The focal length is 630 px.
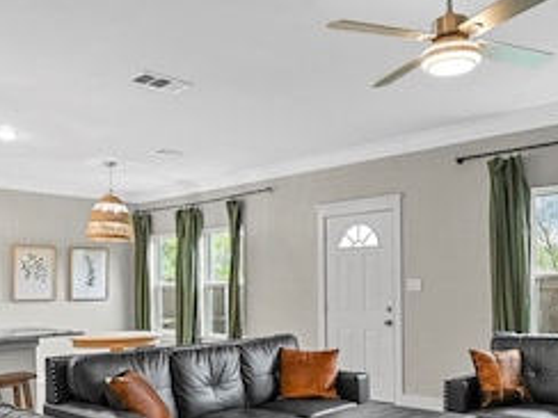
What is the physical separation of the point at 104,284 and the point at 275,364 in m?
5.07

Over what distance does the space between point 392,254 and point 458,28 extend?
3677mm

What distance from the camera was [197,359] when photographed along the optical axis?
405cm

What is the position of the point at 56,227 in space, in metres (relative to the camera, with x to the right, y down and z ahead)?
(-2.91, 0.29, 8.51)

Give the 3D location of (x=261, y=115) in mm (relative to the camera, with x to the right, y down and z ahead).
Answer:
(-127, -749, 5400)

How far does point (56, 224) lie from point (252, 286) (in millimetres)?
2861

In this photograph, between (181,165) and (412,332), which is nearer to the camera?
(412,332)

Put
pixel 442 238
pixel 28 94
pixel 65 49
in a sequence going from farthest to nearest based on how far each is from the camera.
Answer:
pixel 442 238 > pixel 28 94 > pixel 65 49

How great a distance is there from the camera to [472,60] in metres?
2.78

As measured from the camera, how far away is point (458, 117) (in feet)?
18.0

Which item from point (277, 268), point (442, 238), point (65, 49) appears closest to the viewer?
point (65, 49)

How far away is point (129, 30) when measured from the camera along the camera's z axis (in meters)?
3.70

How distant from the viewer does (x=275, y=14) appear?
11.4ft

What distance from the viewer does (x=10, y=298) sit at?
792 centimetres

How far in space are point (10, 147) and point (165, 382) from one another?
3.65 metres

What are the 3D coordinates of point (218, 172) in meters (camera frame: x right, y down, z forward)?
(-0.71, -0.40, 7.81)

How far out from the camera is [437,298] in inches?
226

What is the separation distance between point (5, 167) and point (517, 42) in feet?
19.0

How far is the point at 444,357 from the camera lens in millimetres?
5630

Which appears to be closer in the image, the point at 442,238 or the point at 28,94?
the point at 28,94

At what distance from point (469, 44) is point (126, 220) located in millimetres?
3814

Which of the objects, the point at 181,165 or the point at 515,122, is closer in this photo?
the point at 515,122

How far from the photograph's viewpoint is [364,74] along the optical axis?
4.40m
